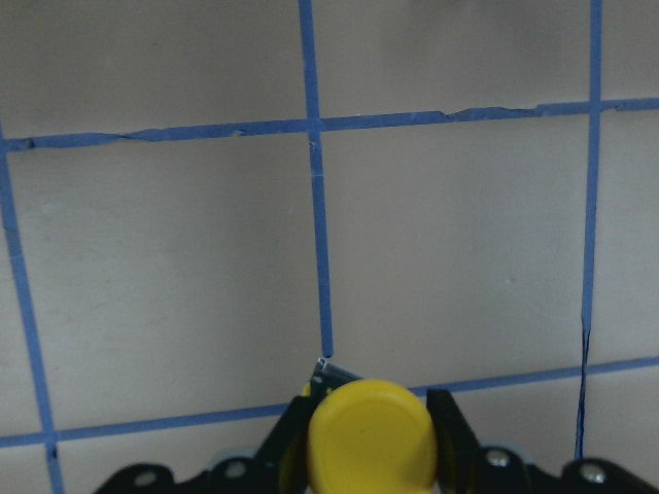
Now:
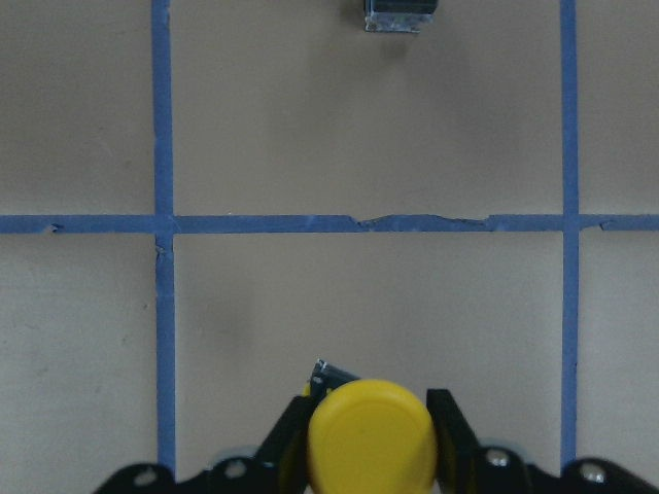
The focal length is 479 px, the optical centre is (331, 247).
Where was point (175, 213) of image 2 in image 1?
[321, 116]
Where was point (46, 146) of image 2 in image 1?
[229, 73]
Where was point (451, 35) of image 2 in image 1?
out of view
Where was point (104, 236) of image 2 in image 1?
[274, 135]
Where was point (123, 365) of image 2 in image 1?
[292, 225]
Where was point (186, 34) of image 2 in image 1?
out of view
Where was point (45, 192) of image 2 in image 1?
[232, 107]
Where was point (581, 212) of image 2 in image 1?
[602, 98]
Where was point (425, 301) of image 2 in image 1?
[493, 169]
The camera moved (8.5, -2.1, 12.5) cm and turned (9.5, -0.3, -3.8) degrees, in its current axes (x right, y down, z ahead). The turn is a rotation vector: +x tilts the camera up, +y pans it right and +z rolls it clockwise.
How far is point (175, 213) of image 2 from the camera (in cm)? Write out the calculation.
In image 1: (321, 116)
Lens distortion: small
Without the rotation = (321, 116) rotated by (-9.5, 0.3, 3.8) degrees = (330, 198)
Shift in x = 330 - 175 = 155 px
Pixels from centre = 330 - 331 = -1 px
Depth = (focal length * move right - pixels from centre * move ahead) / shift = (479 * 8.5 - (-1) * 12.5) / 155 = (4071.5 - (-12.5)) / 155 = 4084 / 155 = 26.3 cm
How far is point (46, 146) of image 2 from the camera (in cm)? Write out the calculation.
In image 1: (229, 73)
Lens distortion: small
Without the rotation = (229, 73) rotated by (-9.5, 0.3, 3.8) degrees = (245, 153)
Shift in x = 245 - 46 = 199 px
Pixels from centre = 245 - 331 = -86 px
Depth = (focal length * move right - pixels from centre * move ahead) / shift = (479 * 8.5 - (-86) * 12.5) / 199 = (4071.5 - (-1075)) / 199 = 5146.5 / 199 = 25.9 cm
